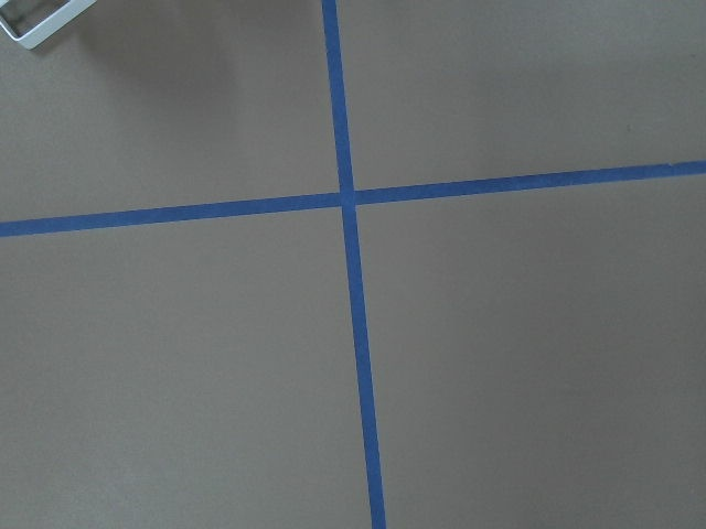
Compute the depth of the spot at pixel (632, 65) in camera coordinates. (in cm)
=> 36 centimeters
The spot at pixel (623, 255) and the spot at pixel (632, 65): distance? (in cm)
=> 14 centimeters
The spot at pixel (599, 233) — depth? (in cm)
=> 37 centimeters
